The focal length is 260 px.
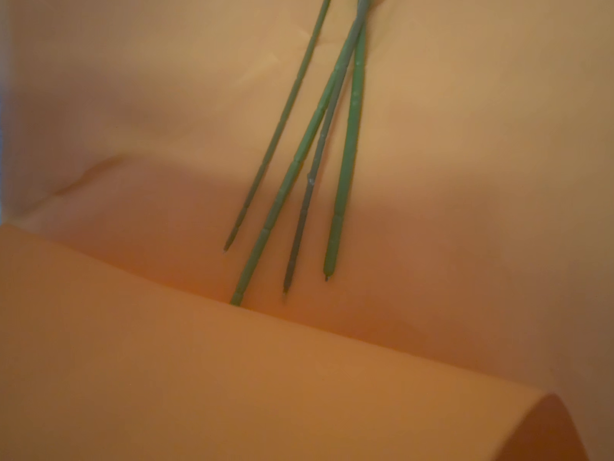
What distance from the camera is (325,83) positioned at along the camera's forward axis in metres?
0.143

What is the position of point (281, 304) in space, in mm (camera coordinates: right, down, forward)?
(-13, 37, 140)

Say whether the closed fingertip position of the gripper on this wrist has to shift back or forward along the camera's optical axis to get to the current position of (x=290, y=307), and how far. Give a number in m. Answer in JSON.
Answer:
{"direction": "forward", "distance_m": 0.043}

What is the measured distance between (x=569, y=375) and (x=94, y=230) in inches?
10.62

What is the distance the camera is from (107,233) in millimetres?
180

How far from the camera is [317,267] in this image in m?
0.136

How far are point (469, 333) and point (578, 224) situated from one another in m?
0.064

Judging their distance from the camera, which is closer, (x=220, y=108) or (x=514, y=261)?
(x=514, y=261)

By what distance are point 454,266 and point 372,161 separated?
0.205 feet

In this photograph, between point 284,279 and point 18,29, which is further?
point 18,29

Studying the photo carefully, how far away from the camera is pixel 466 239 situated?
117mm

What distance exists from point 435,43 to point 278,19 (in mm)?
93

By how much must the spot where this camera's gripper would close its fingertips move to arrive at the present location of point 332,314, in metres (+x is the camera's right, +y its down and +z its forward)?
(0.008, -0.008, 0.037)

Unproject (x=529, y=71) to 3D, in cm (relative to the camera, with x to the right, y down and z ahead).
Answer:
(10.5, -7.0, 11.3)

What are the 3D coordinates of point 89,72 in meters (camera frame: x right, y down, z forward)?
(-0.159, -0.109, 0.199)

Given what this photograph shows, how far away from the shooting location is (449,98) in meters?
0.123

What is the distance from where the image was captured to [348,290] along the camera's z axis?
0.131 meters

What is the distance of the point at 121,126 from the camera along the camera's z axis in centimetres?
18.5

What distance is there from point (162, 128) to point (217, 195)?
62 millimetres

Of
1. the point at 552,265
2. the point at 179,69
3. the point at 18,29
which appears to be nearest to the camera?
the point at 552,265

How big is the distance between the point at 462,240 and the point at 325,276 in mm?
68

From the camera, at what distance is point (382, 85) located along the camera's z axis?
0.133 metres

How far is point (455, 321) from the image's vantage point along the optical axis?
11.5 centimetres

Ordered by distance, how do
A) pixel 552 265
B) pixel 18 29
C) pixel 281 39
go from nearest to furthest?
1. pixel 552 265
2. pixel 281 39
3. pixel 18 29

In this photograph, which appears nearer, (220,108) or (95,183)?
(220,108)

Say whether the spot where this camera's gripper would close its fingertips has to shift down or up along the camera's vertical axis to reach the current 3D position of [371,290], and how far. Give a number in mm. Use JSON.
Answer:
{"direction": "up", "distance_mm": 21}

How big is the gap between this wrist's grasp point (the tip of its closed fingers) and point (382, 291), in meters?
0.049
